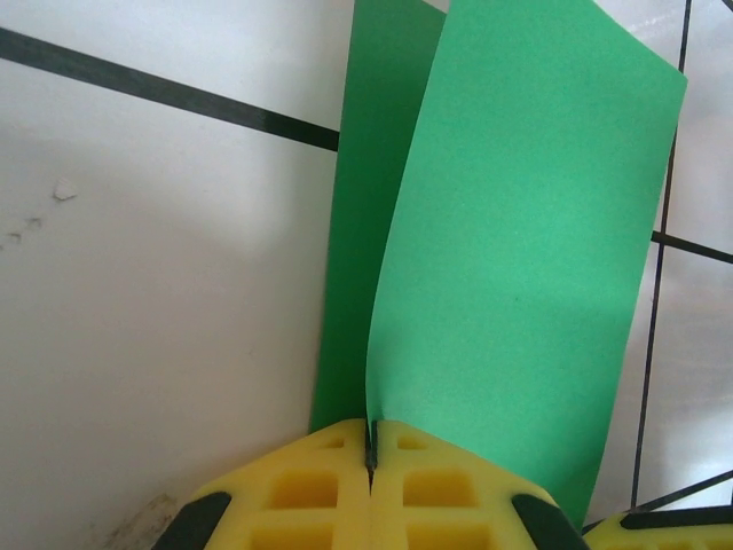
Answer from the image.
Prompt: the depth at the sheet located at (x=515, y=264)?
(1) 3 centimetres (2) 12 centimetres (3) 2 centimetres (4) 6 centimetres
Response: (2) 12 centimetres

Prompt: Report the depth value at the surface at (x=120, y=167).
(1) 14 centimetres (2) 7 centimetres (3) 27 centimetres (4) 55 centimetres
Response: (2) 7 centimetres

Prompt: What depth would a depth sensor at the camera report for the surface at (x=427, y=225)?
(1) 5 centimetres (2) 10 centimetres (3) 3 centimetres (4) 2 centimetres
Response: (2) 10 centimetres

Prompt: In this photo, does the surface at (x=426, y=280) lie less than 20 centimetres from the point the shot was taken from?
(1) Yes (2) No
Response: (1) Yes

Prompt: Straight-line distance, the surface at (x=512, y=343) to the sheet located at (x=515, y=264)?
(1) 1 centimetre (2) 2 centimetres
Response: (2) 2 centimetres

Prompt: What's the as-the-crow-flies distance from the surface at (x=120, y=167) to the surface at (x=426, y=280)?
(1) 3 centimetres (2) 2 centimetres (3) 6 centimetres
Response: (3) 6 centimetres

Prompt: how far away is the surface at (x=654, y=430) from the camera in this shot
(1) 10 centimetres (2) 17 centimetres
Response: (2) 17 centimetres

